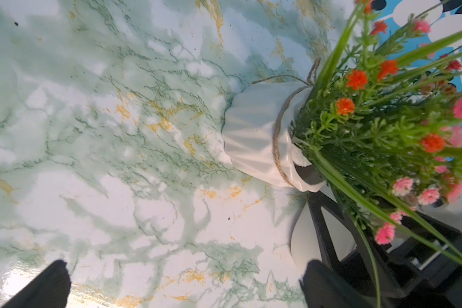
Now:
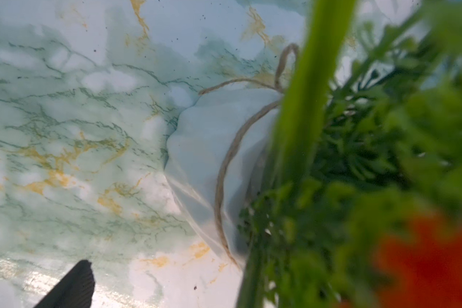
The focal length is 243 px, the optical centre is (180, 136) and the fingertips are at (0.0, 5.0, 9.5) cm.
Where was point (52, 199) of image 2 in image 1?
[160, 136]
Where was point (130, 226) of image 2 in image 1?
[198, 165]
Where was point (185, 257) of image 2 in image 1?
[225, 195]
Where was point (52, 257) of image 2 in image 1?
[154, 176]
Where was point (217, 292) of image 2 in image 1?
[241, 225]
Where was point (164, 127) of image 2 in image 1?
[224, 103]
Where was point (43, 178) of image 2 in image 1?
[157, 122]
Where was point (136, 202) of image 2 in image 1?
[203, 149]
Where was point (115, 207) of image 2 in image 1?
[192, 150]
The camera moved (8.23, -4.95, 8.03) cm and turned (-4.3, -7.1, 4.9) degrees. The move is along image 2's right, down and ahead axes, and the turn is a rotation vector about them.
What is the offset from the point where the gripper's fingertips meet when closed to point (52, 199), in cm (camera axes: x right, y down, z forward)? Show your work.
Same point in image 1: (160, 136)
Lens distortion: small
With the camera's turn undone = (160, 136) rotated by (4.3, 7.1, -4.9) degrees = (189, 118)
Shift in x = 189 - 52 = 137 px
Pixels from centre = 189 - 180 = 9 px
Depth = (focal length * move right - pixels from centre * move ahead) / shift = (243 * 8.23 - 9 * 8.03) / 137 = (1999.89 - 72.27) / 137 = 1927.62 / 137 = 14.1 cm
Right of the camera ~ -7.5 cm
Down from the camera ~ 3.4 cm
Offset = (right, down, depth) - fingertips = (-7.5, 3.4, 14.1) - (0.0, 5.0, 9.5) = (-7.5, -1.6, 4.6) cm
If I closed now, would that point be between the fingertips? no
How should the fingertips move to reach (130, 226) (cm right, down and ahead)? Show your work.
Same point in image 1: (198, 165)
Lens distortion: small
With the camera's turn undone = (198, 165) rotated by (4.3, 7.1, -4.9) degrees = (230, 144)
Shift in x = 230 - 130 = 100 px
Pixels from centre = 230 - 180 = 50 px
Depth = (focal length * move right - pixels from centre * move ahead) / shift = (243 * 8.23 - 50 * 8.03) / 100 = (1999.89 - 401.5) / 100 = 1598.39 / 100 = 16.0 cm
Right of the camera ~ -3.3 cm
Down from the camera ~ 5.6 cm
Offset = (right, down, depth) - fingertips = (-3.3, 5.6, 16.0) - (0.0, 5.0, 9.5) = (-3.3, 0.6, 6.5) cm
If I closed now, would that point be between the fingertips? no
